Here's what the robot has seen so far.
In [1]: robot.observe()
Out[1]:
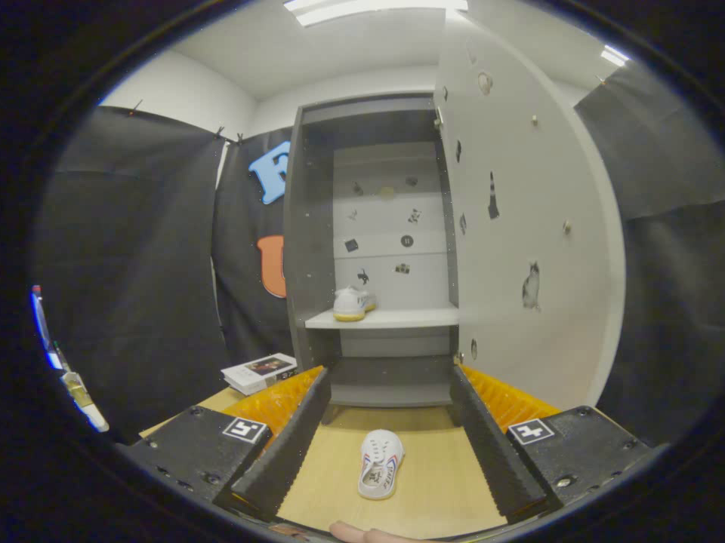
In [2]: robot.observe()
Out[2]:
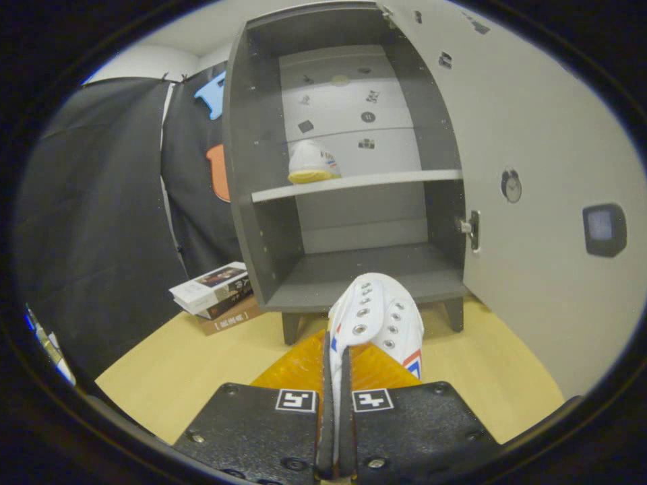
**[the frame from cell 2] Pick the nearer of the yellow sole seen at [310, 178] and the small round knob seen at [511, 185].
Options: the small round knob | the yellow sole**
the small round knob

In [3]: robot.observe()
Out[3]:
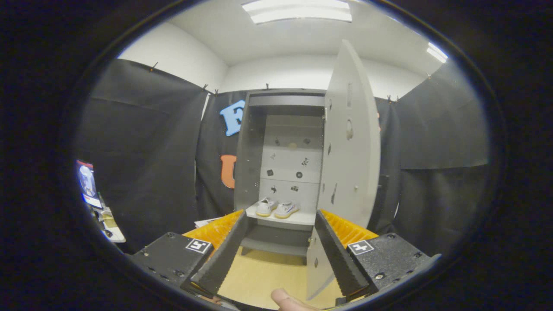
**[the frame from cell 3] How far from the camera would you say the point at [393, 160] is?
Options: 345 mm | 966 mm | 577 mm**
966 mm

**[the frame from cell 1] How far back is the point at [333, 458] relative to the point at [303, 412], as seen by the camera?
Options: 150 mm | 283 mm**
150 mm

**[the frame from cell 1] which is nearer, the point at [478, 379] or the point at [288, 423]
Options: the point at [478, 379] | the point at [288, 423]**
the point at [288, 423]

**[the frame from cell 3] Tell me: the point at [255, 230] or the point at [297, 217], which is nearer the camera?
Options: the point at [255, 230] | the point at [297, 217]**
the point at [297, 217]

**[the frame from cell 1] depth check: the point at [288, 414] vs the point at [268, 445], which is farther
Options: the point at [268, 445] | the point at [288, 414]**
the point at [288, 414]

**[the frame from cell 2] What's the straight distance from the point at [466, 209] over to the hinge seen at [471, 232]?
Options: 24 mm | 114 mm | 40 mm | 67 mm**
40 mm

